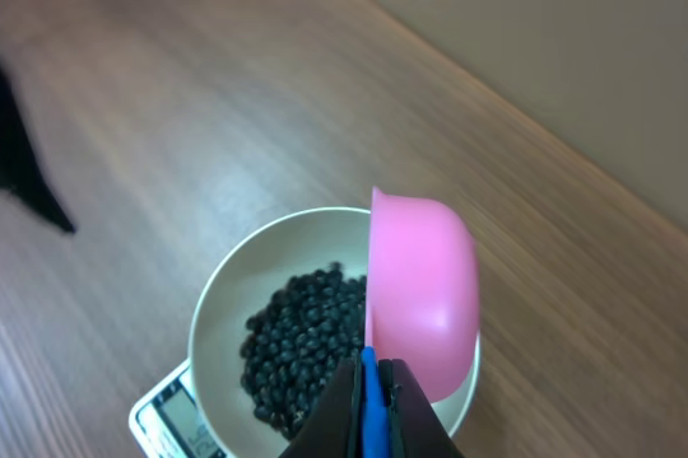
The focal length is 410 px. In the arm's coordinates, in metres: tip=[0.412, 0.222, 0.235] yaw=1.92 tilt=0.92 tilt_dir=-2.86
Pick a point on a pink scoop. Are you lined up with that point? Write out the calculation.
Pink scoop: pixel (422, 267)
Where the gripper would land if it went straight down: (347, 428)
Gap right in the picture ≈ 0.015 m
Gap up in the picture ≈ 0.034 m
Picture right, in the arm's axes = (cos(yaw), sin(yaw)) = (cos(1.92), sin(1.92)) = (-0.342, 0.940)
Picture up, in the arm's axes = (-sin(yaw), cos(yaw)) = (-0.940, -0.342)
Move = gap right · picture right + gap up · picture up = 0.015 · (-0.342, 0.940) + 0.034 · (-0.940, -0.342) = (-0.037, 0.002) m
Target = tip + move = (0.412, 0.222) + (-0.037, 0.002) = (0.375, 0.224) m
Length of the move = √((-0.037)² + 0.002²) = 0.037 m
Lined up (within 0.02 m)? 0.037 ≥ 0.02, so no
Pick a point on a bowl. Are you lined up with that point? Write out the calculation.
Bowl: pixel (320, 235)
Where the gripper would land if it went straight down: (347, 428)
Gap right in the picture ≈ -0.026 m
Gap up in the picture ≈ 0.122 m
Picture right, in the arm's axes = (cos(yaw), sin(yaw)) = (cos(1.92), sin(1.92)) = (-0.342, 0.940)
Picture up, in the arm's axes = (-sin(yaw), cos(yaw)) = (-0.940, -0.342)
Move = gap right · picture right + gap up · picture up = -0.026 · (-0.342, 0.940) + 0.122 · (-0.940, -0.342) = (-0.106, -0.066) m
Target = tip + move = (0.412, 0.222) + (-0.106, -0.066) = (0.306, 0.156) m
Length of the move = √((-0.106)² + (-0.066)²) = 0.125 m
Lined up (within 0.02 m)? 0.125 ≥ 0.02, so no
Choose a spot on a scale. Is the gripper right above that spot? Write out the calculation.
Scale: pixel (167, 425)
Where the gripper would land if it went straight down: (347, 428)
Gap right in the picture ≈ -0.128 m
Gap up in the picture ≈ 0.000 m
Picture right, in the arm's axes = (cos(yaw), sin(yaw)) = (cos(1.92), sin(1.92)) = (-0.342, 0.940)
Picture up, in the arm's axes = (-sin(yaw), cos(yaw)) = (-0.940, -0.342)
Move = gap right · picture right + gap up · picture up = -0.128 · (-0.342, 0.940) + 0.000 · (-0.940, -0.342) = (0.044, -0.120) m
Target = tip + move = (0.412, 0.222) + (0.044, -0.120) = (0.456, 0.102) m
Length of the move = √(0.044² + (-0.120)²) = 0.128 m
Lined up (within 0.02 m)? 0.128 ≥ 0.02, so no
